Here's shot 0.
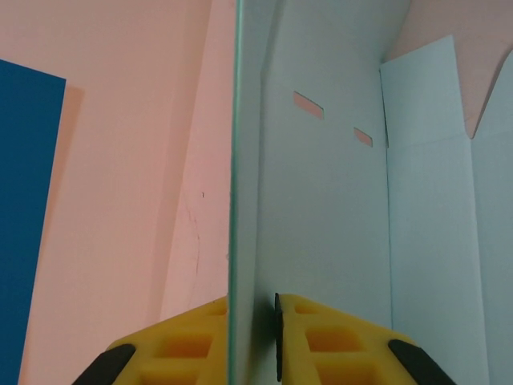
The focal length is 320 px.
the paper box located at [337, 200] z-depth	13 cm
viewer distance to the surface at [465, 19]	15 cm
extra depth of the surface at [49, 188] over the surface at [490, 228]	17 cm
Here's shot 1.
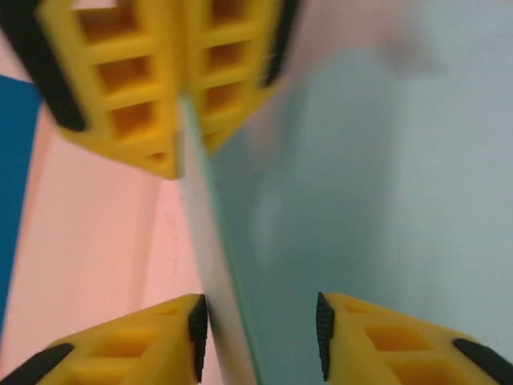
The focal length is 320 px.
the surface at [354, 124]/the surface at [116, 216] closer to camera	the surface at [354, 124]
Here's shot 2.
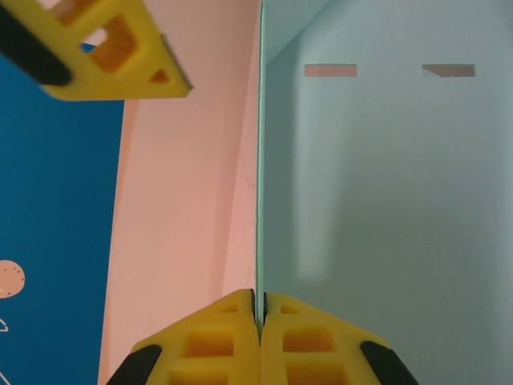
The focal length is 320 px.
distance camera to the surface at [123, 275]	33 cm
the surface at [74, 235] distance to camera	31 cm
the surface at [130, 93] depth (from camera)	7 cm
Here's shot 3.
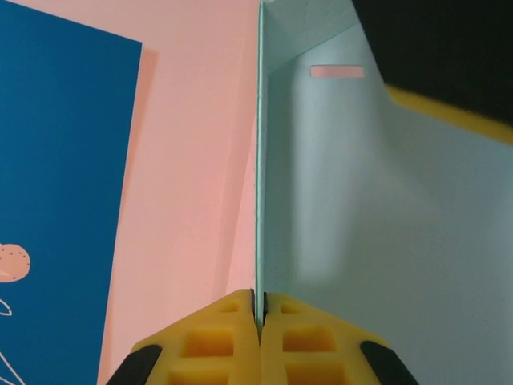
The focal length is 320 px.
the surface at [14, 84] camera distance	27 cm
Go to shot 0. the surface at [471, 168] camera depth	14 cm
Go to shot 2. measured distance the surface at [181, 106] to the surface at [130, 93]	28 cm
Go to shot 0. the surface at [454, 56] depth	15 cm
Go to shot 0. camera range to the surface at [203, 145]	33 cm
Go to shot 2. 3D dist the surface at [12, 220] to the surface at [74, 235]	5 cm
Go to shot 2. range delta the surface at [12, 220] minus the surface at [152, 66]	21 cm
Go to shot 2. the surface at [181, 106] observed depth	34 cm
